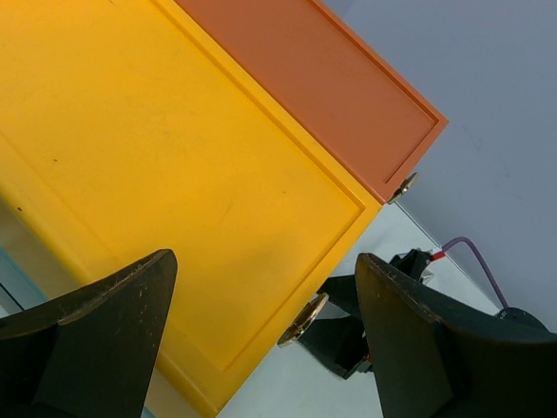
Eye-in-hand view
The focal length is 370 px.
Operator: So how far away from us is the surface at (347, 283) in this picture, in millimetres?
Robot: approx. 350 mm
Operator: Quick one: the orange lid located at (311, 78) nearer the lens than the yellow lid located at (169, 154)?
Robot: nope
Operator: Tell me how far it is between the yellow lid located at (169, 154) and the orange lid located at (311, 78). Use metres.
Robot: approx. 0.145 m
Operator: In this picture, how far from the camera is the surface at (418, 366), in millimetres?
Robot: approx. 84 mm
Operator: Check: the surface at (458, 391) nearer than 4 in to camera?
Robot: yep
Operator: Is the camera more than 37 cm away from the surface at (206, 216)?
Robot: nope
